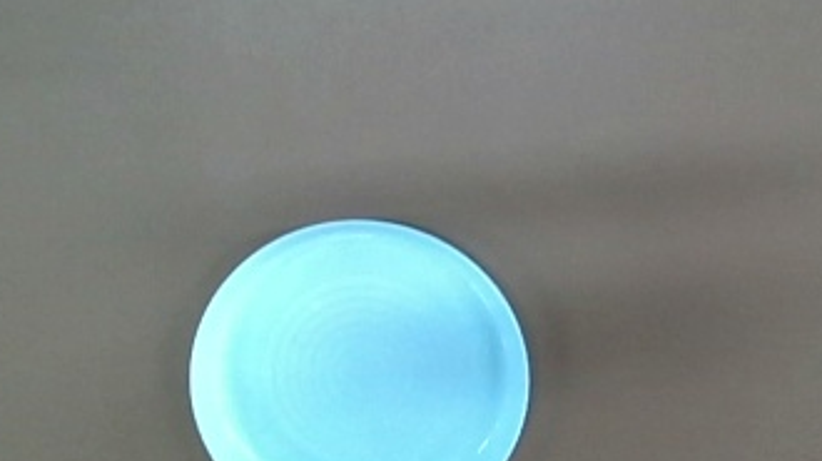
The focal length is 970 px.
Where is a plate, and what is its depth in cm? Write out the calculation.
Position in the image: (362, 380)
Endpoints: (208, 304), (511, 455)
Size in the image = sqrt((511 - 208)**2 + (455 - 304)**2) = 339 px
Physical size ~ 18.8 cm
Distance = focal length * physical size / size in the image = 970 * 18.8 / 339 = 53.8 cm
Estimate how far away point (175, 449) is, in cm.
54.7
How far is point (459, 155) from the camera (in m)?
0.528
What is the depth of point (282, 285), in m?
0.531
